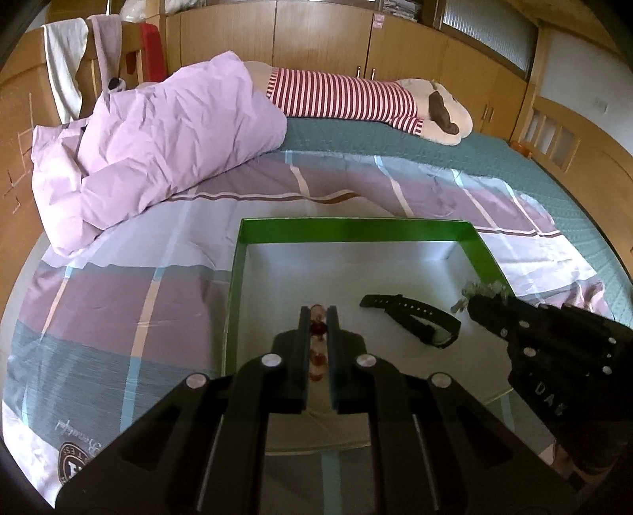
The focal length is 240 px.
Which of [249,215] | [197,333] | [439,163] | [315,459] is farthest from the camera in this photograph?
[439,163]

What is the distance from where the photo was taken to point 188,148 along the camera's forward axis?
336 millimetres

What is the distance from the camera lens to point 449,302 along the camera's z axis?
0.264 metres

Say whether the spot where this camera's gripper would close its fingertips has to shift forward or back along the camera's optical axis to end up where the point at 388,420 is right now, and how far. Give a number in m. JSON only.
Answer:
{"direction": "back", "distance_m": 0.083}

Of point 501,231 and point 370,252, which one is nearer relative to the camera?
point 370,252

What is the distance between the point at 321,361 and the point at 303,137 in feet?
1.882

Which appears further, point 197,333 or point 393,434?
point 197,333

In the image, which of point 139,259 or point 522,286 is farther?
point 522,286

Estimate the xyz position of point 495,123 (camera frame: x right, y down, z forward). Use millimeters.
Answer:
(1040, -746, 979)

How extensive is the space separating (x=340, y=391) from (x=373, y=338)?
179mm

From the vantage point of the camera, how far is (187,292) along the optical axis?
0.246 m

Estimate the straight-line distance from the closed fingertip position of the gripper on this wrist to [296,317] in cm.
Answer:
11.7

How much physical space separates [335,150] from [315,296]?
0.398 metres

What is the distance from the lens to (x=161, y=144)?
305 millimetres

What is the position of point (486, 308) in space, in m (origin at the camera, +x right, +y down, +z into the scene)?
(0.109, 0.037, 0.125)

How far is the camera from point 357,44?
705 mm

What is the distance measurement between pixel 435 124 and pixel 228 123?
2.171 ft

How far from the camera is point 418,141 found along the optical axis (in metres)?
0.668

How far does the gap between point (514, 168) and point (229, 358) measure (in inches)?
44.52

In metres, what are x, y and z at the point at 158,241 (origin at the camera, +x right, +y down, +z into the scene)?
(-0.225, -0.014, 0.293)

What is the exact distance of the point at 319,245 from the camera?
0.264 meters

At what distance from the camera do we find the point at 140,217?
12.66 inches

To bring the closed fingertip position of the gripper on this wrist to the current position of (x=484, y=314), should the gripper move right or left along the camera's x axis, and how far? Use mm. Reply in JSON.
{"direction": "right", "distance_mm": 108}

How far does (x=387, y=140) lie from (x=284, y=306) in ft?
1.904

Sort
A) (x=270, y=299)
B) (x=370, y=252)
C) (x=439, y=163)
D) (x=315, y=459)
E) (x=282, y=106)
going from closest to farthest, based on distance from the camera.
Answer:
(x=315, y=459), (x=270, y=299), (x=370, y=252), (x=439, y=163), (x=282, y=106)

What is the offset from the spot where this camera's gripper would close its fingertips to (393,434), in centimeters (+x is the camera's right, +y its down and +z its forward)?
(1.8, 0.7, -8.8)

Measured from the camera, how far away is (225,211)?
1.140 feet
